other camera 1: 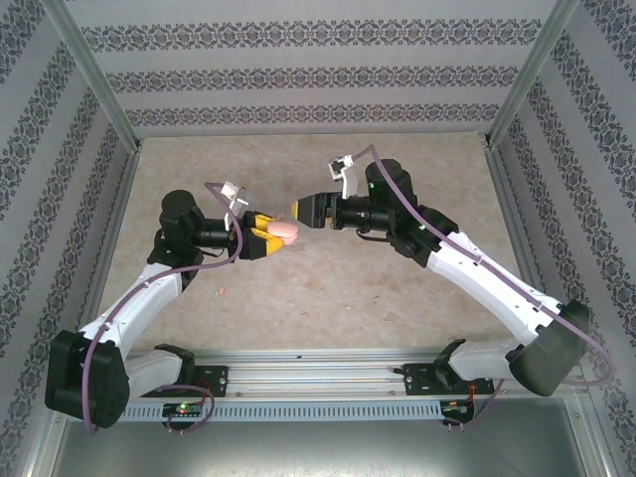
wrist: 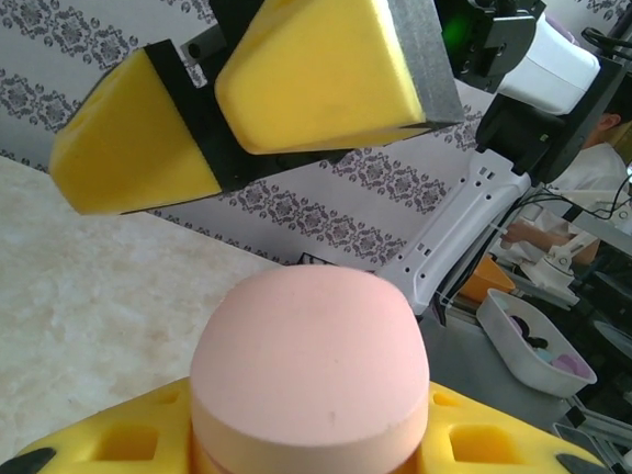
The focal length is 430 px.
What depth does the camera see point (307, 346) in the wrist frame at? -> 0.071 m.
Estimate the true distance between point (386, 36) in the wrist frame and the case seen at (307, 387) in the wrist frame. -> Straight line: 0.066 m.
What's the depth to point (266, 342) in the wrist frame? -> Close to 0.072 m.
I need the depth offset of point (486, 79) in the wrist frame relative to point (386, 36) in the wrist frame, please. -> Point (486, 79) in the wrist frame is farther by 0.175 m.
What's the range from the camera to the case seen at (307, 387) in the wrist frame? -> Somewhere near 0.064 m.
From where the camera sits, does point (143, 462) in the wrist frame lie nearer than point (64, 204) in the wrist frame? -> yes
